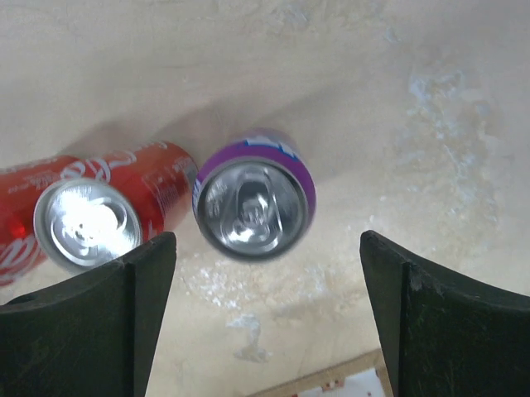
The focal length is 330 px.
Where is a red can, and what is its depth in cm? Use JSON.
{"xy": [83, 221], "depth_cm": 15.7}
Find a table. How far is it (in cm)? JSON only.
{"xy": [431, 107], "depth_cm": 25.0}
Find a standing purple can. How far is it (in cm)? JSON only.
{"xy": [252, 208], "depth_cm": 15.6}
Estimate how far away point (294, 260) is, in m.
0.289
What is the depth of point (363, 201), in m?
0.272
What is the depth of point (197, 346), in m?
0.319
